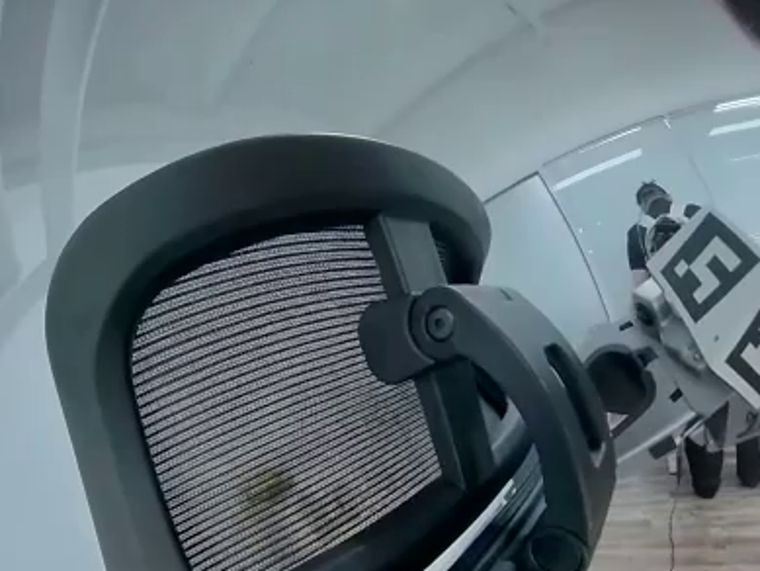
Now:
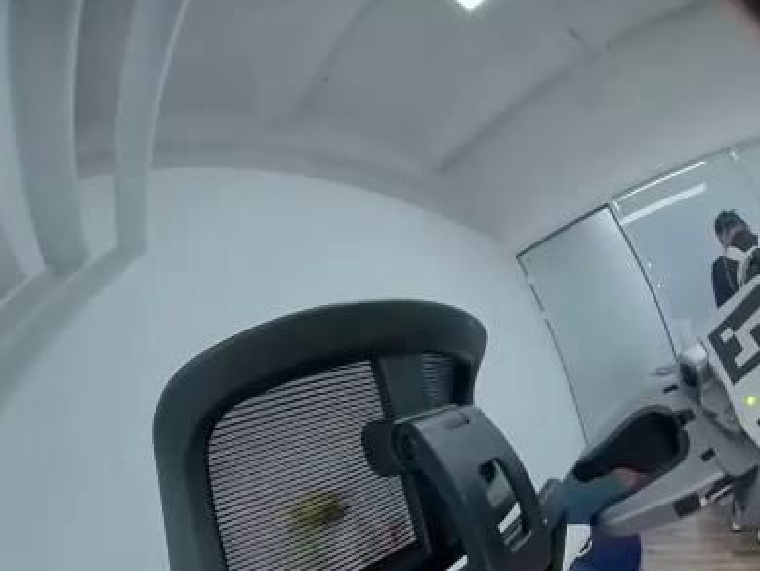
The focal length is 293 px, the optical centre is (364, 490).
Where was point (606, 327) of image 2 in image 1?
[540, 289]
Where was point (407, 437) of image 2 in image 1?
moved
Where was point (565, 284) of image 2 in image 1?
[499, 249]
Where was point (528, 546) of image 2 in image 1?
moved
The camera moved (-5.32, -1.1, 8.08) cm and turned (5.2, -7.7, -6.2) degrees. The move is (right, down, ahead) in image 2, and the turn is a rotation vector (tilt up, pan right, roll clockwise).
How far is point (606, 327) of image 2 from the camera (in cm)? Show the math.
Match in image 1: (540, 289)
Lens distortion: too large to triangulate
Estimated depth ≈ 166.2 cm
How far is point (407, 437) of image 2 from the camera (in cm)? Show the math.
Match in image 1: it moved, so can't triangulate
Estimated depth ≈ 15.7 cm
